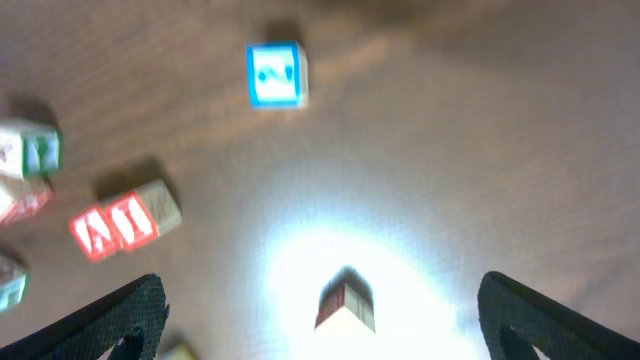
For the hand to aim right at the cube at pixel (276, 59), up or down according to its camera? up
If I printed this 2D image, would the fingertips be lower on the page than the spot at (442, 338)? no
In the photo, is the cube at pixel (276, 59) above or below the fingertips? above
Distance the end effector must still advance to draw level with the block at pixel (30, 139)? approx. 135 millimeters
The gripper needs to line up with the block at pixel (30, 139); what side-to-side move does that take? 194 millimeters left
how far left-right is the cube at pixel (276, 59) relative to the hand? 23 millimeters left
